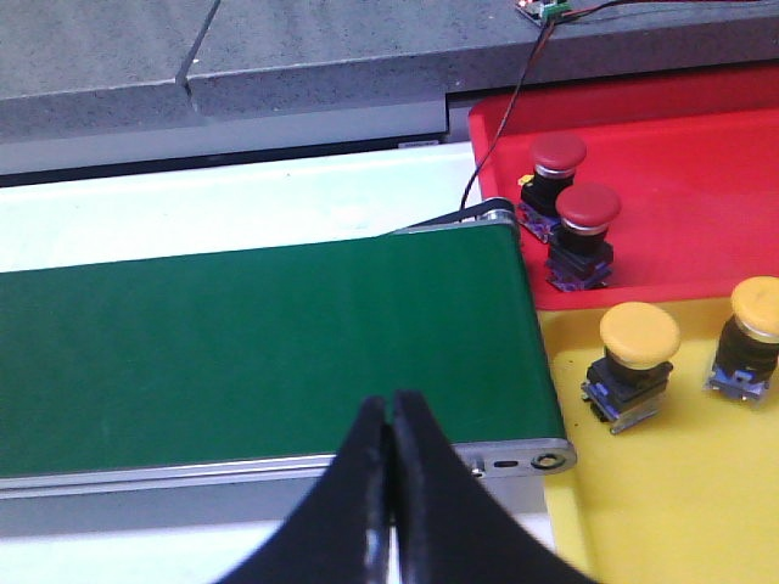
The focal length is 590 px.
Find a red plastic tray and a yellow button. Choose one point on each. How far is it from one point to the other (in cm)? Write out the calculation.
Red plastic tray: pixel (683, 142), depth: about 51.0 cm
Yellow button: pixel (639, 333), depth: about 29.7 cm
Offset in the image plane: about 18.9 cm
Depth offset = 51.0 - 29.7 = 21.3 cm
Distance = sqrt(offset in the image plane^2 + depth offset^2) = sqrt(18.9^2 + 21.3^2) = 28.5 cm
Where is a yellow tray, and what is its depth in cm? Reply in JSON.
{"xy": [666, 501], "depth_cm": 31.1}
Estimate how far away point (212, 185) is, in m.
0.561
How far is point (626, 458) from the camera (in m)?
0.329
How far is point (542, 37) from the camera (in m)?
0.479
